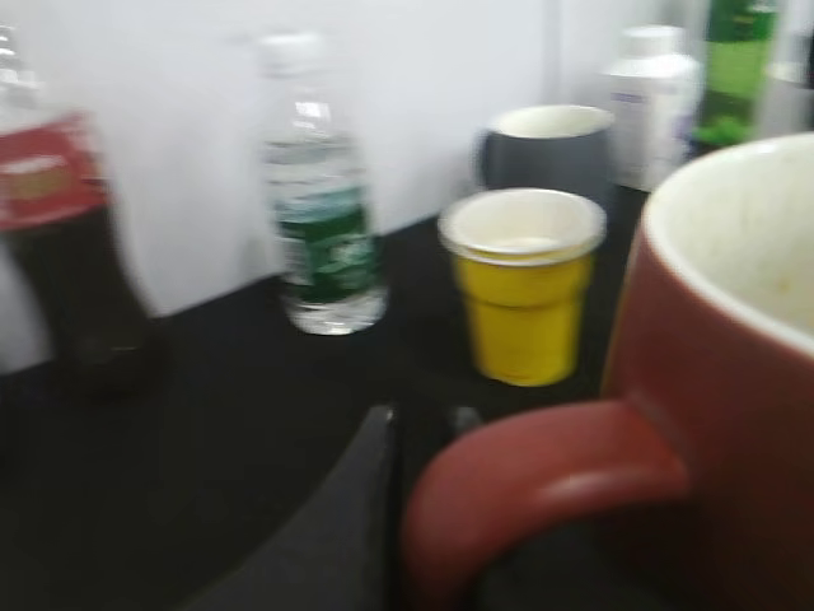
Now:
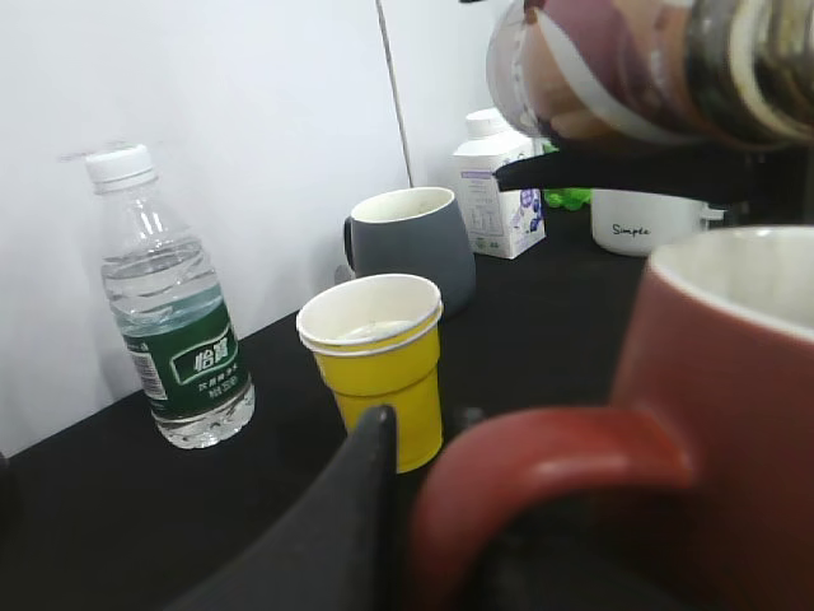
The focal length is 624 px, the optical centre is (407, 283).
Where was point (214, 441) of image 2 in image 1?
[346, 330]
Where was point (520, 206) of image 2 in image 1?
[670, 137]
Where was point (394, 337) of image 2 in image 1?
[547, 254]
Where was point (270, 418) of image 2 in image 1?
[399, 317]
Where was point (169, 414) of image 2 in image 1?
[304, 299]
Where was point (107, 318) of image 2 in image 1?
[255, 201]
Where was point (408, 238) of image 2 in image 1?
[553, 157]
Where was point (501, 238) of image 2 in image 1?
[638, 169]
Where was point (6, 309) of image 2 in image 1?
[170, 181]
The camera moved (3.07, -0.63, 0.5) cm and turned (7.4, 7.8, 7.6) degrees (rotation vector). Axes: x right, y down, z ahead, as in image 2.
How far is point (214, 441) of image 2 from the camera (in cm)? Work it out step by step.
Same point in image 1: (346, 330)
Lens distortion: small
Corrected for the turn = (346, 330) rotated by (-7.4, -7.8, -7.6) degrees = (269, 428)
Parallax in x = 269 - 214 = 55 px
Pixels from centre = 269 - 407 = -138 px
Depth = (focal length × move right - pixels from centre × move ahead) / parallax = (624 × 3.07 - (-138) × 0.5) / 55 = (1915.68 - (-69)) / 55 = 1984.68 / 55 = 36.1 cm
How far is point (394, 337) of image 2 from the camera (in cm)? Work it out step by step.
Same point in image 1: (547, 254)
Lens distortion: small
Corrected for the turn = (547, 254) rotated by (-7.4, -7.8, -7.6) degrees = (460, 322)
Parallax in x = 460 - 394 = 66 px
Pixels from centre = 460 - 407 = 53 px
Depth = (focal length × move right - pixels from centre × move ahead) / parallax = (624 × 3.07 - 53 × 0.5) / 66 = (1915.68 - 26.5) / 66 = 1889.18 / 66 = 28.6 cm
